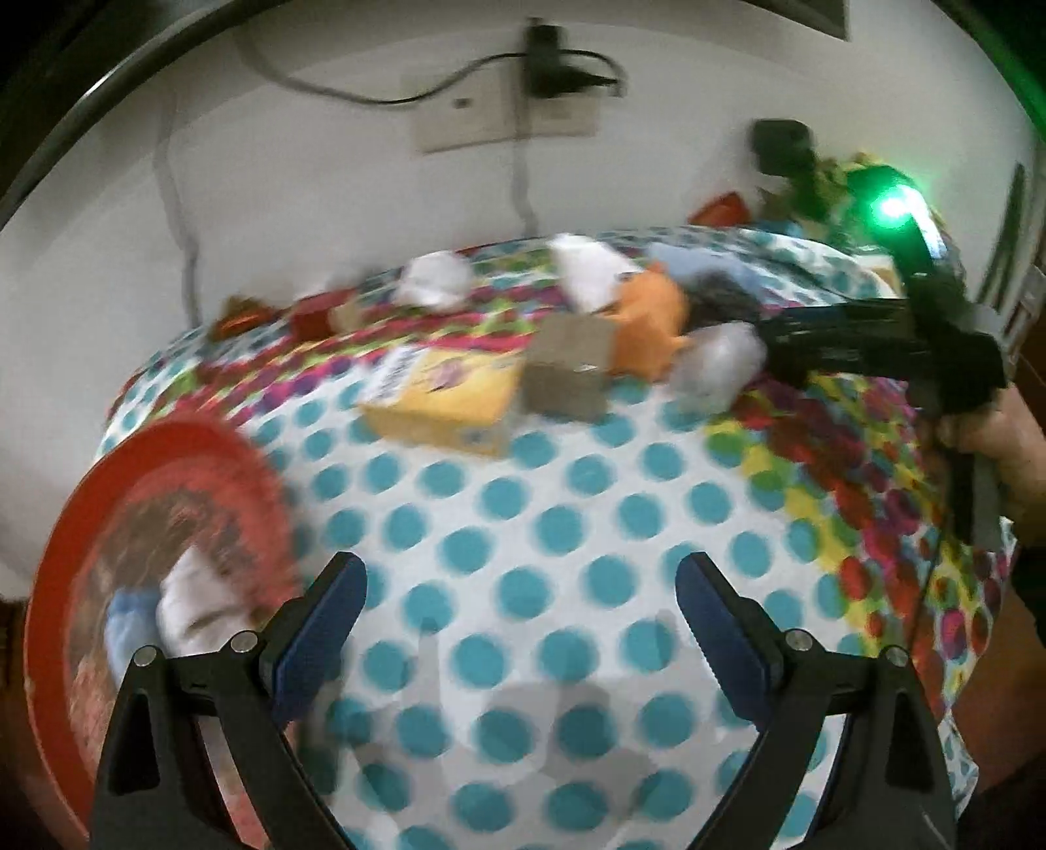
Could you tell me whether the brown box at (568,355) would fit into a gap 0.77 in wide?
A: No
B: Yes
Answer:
A
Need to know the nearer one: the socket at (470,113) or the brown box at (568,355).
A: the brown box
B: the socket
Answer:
A
